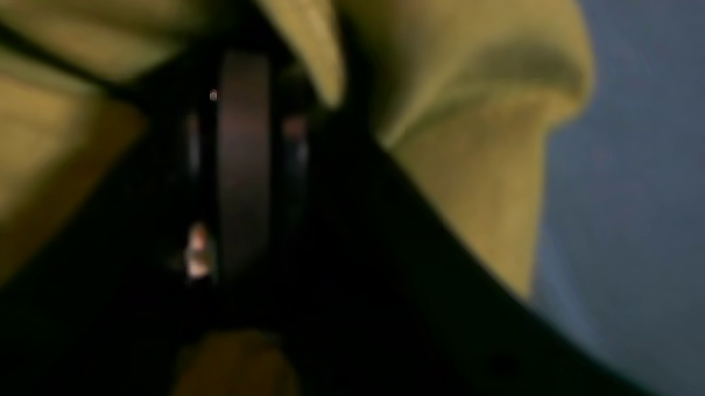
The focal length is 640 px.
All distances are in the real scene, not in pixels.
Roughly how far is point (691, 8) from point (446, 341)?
0.101 m

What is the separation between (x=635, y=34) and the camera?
129 mm

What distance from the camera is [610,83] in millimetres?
129

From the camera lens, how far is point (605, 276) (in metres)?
0.127

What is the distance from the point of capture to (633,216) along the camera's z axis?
12.7 cm

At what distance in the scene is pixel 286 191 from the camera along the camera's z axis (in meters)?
0.092

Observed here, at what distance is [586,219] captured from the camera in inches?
5.03

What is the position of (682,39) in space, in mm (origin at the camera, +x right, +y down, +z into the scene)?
(62, -31, 129)

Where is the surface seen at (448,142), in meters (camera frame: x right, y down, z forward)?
(0.015, -0.010, 0.110)

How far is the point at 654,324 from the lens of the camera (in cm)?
12.6

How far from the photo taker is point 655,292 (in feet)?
0.414

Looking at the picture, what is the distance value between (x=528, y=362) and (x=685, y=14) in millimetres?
97

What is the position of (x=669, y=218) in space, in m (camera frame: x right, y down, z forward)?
(0.056, 0.003, 0.127)

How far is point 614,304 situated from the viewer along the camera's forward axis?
0.415ft
